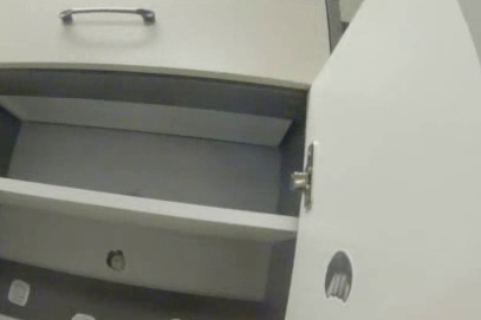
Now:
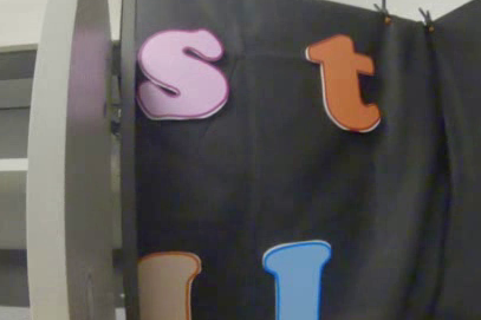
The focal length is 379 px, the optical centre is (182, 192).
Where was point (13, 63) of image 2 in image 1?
[198, 90]
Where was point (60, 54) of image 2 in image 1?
[476, 158]
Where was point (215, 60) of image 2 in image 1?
hidden
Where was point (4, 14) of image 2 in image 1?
[193, 32]
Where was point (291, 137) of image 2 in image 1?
hidden
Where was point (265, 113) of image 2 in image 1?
hidden
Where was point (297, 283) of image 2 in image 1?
out of view
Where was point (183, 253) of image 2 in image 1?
hidden
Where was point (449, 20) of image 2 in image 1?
out of view
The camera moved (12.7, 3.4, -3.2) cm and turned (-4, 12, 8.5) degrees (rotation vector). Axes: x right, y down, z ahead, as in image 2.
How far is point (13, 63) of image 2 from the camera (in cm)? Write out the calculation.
Match in image 1: (198, 90)
Lens distortion: too large to triangulate
Depth by eye ≈ 42.1 cm
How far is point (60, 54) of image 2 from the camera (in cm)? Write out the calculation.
Match in image 1: (476, 158)
Lens distortion: too large to triangulate
Depth by eye ≈ 15.0 cm
